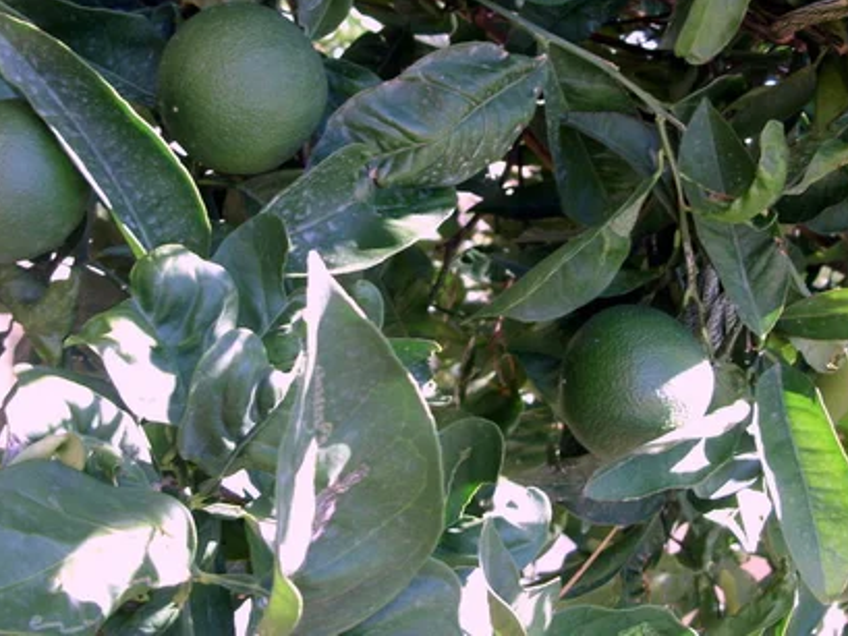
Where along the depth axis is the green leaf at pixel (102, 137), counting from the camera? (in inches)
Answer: Approx. 26.6 in.
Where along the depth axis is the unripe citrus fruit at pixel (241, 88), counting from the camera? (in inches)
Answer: Approx. 28.1 in.
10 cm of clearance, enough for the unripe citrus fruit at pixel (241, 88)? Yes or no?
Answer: Yes.
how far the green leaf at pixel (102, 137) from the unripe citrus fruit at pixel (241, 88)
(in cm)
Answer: Approx. 6.6 cm.
